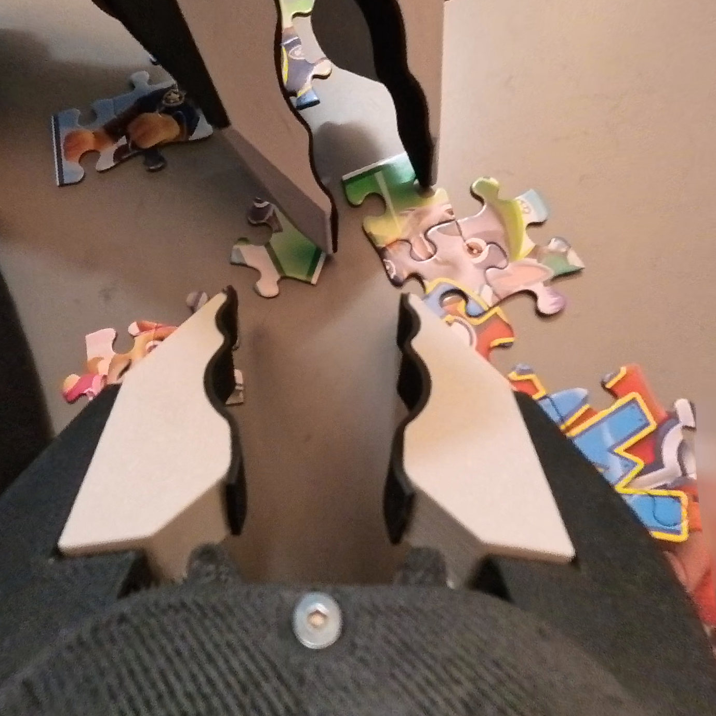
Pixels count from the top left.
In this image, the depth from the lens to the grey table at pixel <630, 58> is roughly 7.2in.
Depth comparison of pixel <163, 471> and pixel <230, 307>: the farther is pixel <230, 307>.
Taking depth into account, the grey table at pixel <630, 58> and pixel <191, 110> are 7.8in apart.
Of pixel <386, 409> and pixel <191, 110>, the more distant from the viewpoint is pixel <191, 110>.
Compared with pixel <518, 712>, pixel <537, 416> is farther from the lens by 1.6in.
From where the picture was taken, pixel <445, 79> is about 7.4in away.
